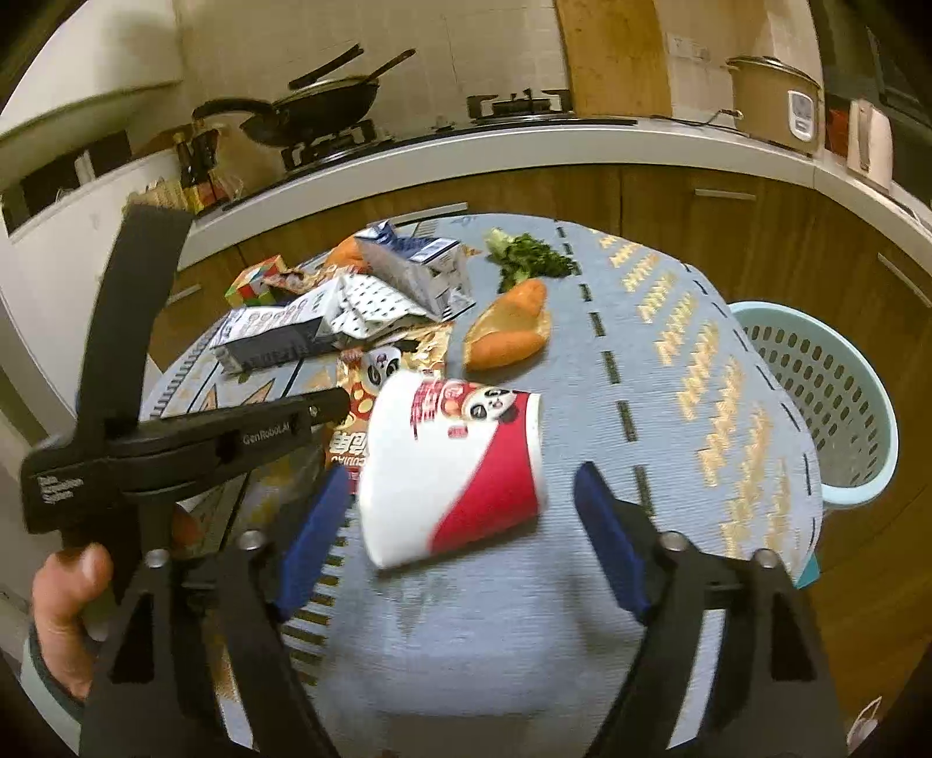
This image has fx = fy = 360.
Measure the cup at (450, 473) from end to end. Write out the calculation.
Physical span ≈ 7.3 cm
Endpoints: (445, 379), (455, 549)
Span in the image = √((455 - 445)² + (549 - 379)²) = 170 px
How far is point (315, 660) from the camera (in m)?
0.112
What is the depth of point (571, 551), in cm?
13.4
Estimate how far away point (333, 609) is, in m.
0.132
